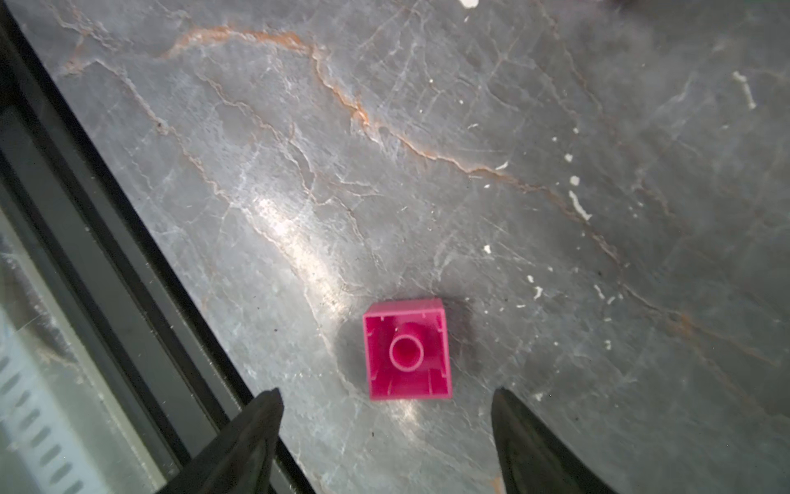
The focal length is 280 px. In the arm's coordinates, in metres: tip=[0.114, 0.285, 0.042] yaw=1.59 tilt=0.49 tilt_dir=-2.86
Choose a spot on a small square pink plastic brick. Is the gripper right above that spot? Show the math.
Small square pink plastic brick: pixel (408, 348)
Going straight down, the gripper lands at: (394, 385)
Offset right in the picture: about 0.005 m
Offset up in the picture: about 0.013 m
Picture right, in the arm's axes = (cos(yaw), sin(yaw)) = (cos(1.59), sin(1.59)) = (-0.019, 1.000)
Picture up, in the arm's axes = (-sin(yaw), cos(yaw)) = (-1.000, -0.019)
Move = offset right * picture right + offset up * picture up = 0.005 * (-0.019, 1.000) + 0.013 * (-1.000, -0.019) = (-0.013, 0.005) m
Goal = tip + move = (0.114, 0.285) + (-0.013, 0.005) = (0.101, 0.290) m
Length of the move = sqrt((-0.013)^2 + 0.005^2) = 0.014 m
Lined up (within 0.02 m)? 0.014 < 0.02, so yes
